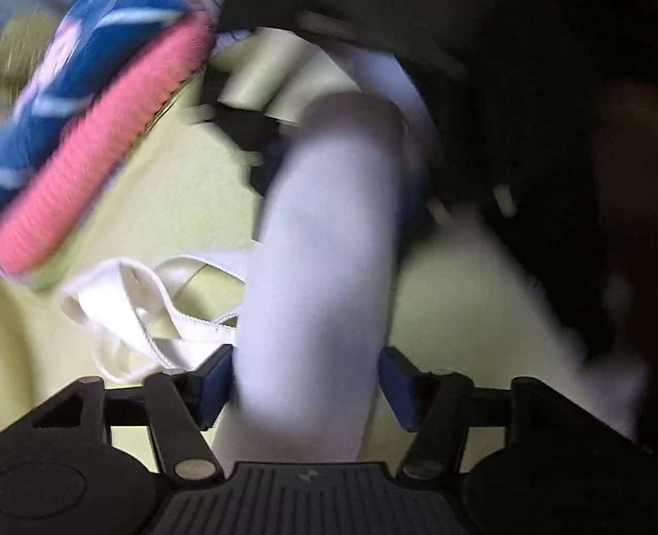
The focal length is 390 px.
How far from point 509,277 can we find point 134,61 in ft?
1.431

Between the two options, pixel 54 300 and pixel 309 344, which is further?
pixel 54 300

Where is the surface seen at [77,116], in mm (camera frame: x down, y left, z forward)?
(-188, 310, 378)

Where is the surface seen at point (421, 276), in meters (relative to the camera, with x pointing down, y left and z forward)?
(0.005, -0.046, 0.188)

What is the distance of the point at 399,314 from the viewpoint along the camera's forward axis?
187mm

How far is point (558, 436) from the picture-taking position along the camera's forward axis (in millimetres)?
63

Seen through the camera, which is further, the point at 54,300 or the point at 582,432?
the point at 54,300

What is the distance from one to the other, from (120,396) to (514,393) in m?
0.098

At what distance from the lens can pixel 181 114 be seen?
39.3cm

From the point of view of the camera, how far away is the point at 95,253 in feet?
1.433

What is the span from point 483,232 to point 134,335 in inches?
7.62

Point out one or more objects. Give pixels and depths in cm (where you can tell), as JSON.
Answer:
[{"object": "light green cover", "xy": [25, 342], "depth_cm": 45.9}, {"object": "white shopping bag", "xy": [316, 264]}]

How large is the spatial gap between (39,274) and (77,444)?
59.4 centimetres

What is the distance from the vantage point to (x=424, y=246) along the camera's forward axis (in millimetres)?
192

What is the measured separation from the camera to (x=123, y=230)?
15.42 inches

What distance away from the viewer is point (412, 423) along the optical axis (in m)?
0.103

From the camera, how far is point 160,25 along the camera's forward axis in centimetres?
33.6

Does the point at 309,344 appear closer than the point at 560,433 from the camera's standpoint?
No
